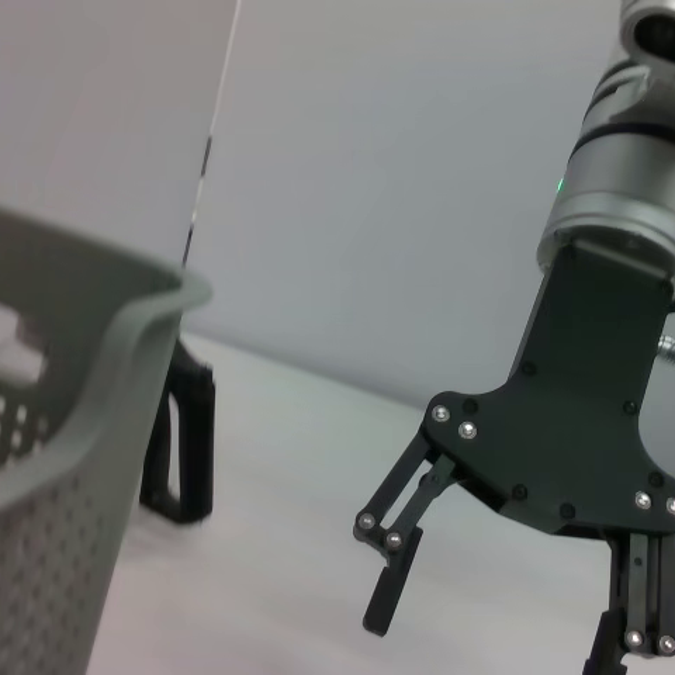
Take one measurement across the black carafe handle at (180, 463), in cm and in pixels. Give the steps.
True span ≈ 9.3 cm
Endpoints: (173, 521), (195, 359)
Apparent span = √((195 − 173)² + (521 − 359)²) = 163 px
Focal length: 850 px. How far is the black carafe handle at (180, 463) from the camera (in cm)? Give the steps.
Distance = focal length × true span ÷ apparent span = 850 × 9.3 ÷ 163 = 48.5 cm
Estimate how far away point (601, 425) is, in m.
0.282
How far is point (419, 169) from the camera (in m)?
0.827
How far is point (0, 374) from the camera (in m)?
0.327
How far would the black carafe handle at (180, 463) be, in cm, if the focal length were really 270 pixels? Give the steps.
Distance = focal length × true span ÷ apparent span = 270 × 9.3 ÷ 163 = 15.4 cm
